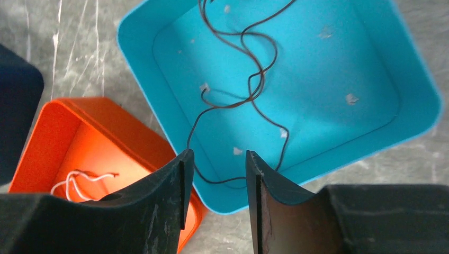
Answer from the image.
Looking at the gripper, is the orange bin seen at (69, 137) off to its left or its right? left
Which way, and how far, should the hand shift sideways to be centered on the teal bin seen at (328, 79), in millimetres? 96 mm right
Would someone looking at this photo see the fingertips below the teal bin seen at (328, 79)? yes
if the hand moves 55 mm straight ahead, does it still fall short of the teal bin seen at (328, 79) yes
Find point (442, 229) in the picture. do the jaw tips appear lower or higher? higher
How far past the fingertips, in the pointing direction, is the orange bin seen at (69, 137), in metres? 0.081 m
